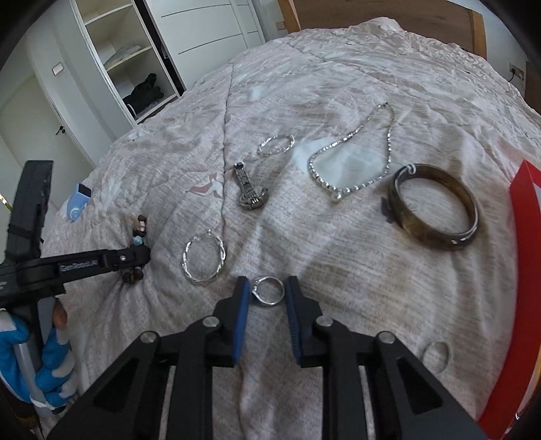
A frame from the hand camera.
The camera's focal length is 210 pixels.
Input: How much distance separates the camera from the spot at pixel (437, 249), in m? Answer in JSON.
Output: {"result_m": 0.093}
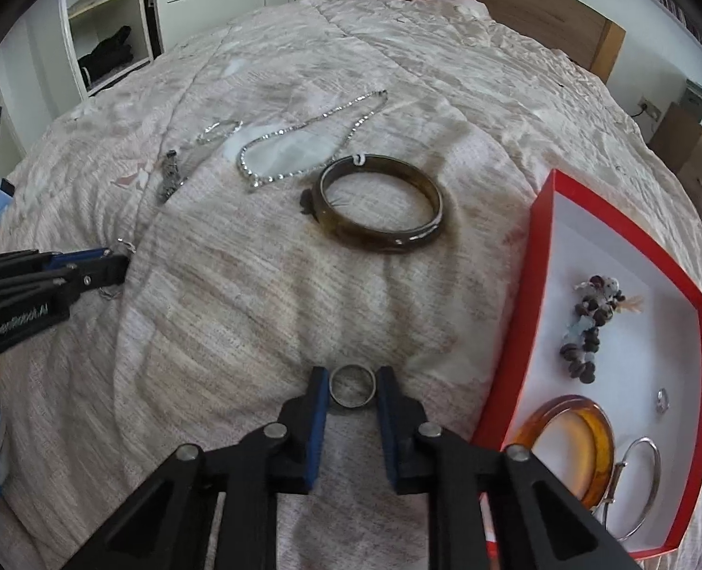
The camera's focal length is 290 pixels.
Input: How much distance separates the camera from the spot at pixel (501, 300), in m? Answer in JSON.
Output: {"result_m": 0.126}
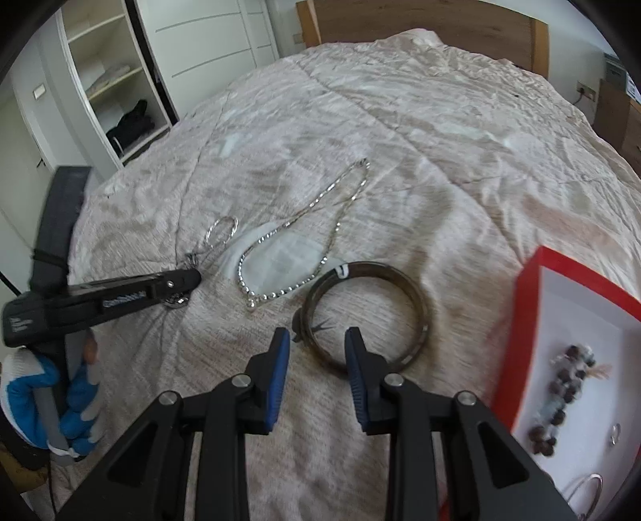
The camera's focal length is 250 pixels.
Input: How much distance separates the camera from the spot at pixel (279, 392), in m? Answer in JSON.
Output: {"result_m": 0.081}
